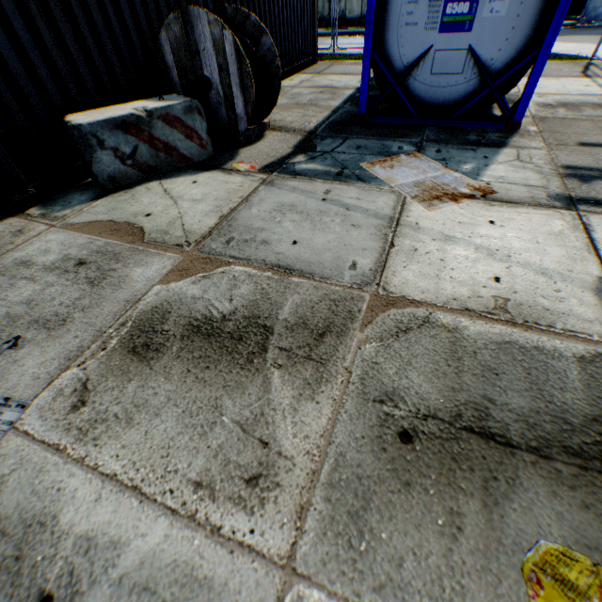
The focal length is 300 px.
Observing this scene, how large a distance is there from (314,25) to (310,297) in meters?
13.0

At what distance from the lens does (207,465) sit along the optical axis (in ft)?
5.65

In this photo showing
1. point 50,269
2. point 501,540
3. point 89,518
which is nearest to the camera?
point 501,540

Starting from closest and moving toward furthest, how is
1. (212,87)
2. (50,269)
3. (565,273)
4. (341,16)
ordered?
(565,273) → (50,269) → (212,87) → (341,16)

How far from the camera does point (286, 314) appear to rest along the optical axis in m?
2.52

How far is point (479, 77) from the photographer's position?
5246 millimetres

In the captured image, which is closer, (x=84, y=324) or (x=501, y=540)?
(x=501, y=540)

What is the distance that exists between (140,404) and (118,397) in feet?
0.60

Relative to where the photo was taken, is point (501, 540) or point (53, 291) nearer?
point (501, 540)

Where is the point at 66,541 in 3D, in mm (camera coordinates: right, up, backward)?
(-1172, -1200, -1503)

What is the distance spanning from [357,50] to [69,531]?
18.7 meters

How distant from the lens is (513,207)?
11.7 ft

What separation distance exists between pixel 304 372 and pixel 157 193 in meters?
3.61

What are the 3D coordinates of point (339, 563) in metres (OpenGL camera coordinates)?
(0.18, -1.22, -1.40)

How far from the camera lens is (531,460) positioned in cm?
166

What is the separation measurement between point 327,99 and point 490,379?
320 inches

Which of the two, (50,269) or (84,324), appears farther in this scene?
(50,269)

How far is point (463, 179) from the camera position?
4.15 metres

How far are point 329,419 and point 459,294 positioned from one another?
159 cm

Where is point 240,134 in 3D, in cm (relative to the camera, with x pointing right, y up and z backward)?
(-108, 296, -534)

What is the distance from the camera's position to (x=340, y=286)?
8.96ft

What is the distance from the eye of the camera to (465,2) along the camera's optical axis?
4.65m

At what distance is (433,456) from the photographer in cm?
170
